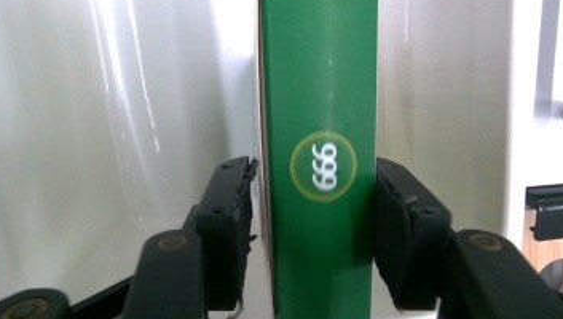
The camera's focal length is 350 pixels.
I'd like the distance from the camera to the point at column 248, row 58. I need it in centimetres. Return JSON.
=> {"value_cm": 21.2}
What's the distance from my viewpoint to the point at column 562, row 129? I need it in centimetres. Return JSON.
=> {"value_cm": 22.6}
By what amount is the point at column 109, row 55 deeper than the point at column 7, row 120? I need it in centimetres. Return JSON.
=> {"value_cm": 7.2}
how far apart the point at column 316, row 173 and the point at column 109, row 55
I need it in centimetres. Return JSON.
=> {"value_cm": 17.1}
Distance of the point at column 248, row 58 relative to the point at column 7, row 120? I need it in centimetres. Return JSON.
=> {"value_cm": 12.6}
Which would the camera see as farther away: the point at column 316, row 173 or the point at column 58, row 83? Return JSON.
=> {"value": "point at column 58, row 83"}
